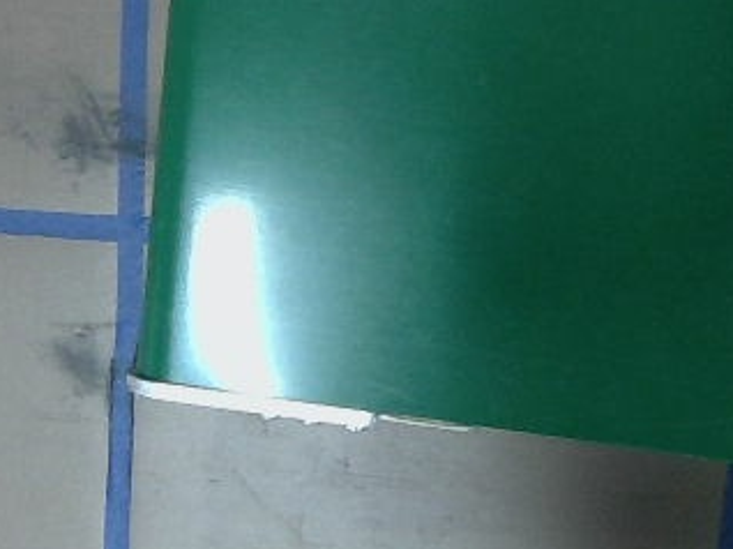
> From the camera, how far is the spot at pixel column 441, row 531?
That's 41.6cm.
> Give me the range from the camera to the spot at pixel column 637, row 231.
Maybe 32.7cm.
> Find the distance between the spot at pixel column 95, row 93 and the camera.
Somewhere near 40.6cm.
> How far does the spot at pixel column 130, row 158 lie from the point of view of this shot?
Roughly 40.8cm from the viewpoint.
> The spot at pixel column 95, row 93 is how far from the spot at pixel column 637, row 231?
It's about 20.9cm.
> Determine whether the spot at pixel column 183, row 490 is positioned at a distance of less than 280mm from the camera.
No
